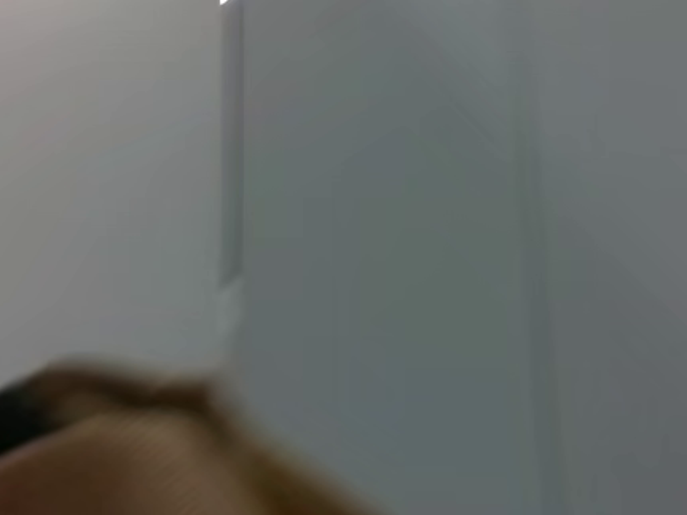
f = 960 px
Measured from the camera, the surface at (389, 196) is 75.9 cm away.
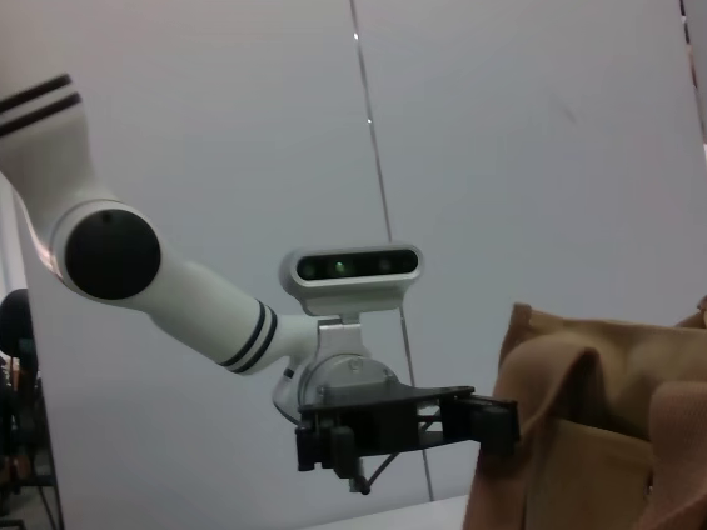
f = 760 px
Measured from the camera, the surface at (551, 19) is 90.2 cm away.
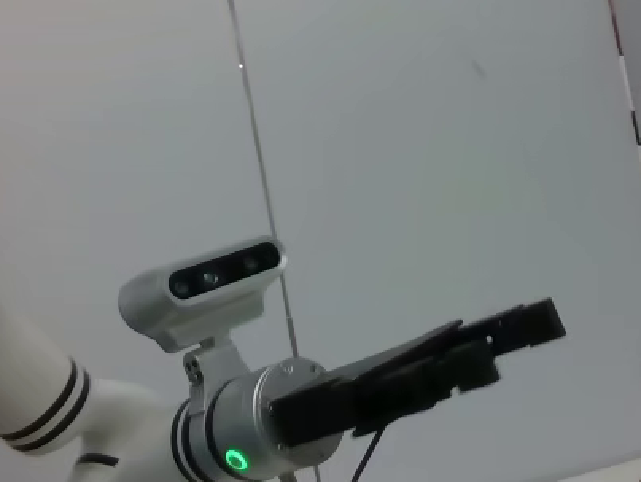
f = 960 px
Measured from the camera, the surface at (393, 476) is 93.0 cm away.
